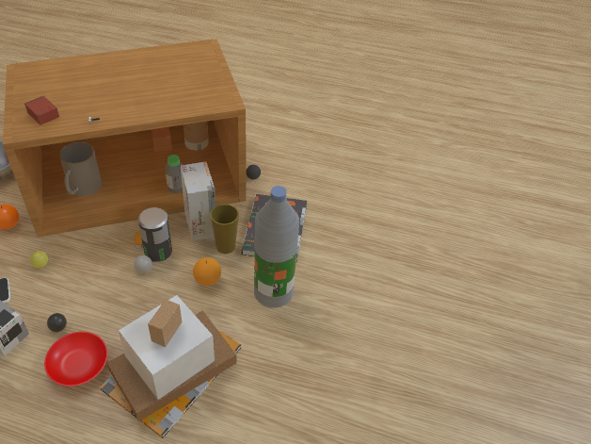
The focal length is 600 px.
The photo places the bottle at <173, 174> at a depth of 1.5 meters.
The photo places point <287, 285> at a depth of 1.3 meters.
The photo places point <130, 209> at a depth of 1.5 meters.
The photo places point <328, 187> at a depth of 1.6 meters.
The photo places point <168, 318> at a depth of 1.1 meters.
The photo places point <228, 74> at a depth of 1.4 meters.
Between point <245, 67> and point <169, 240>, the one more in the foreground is point <169, 240>.
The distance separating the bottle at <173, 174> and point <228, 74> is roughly 0.3 meters.
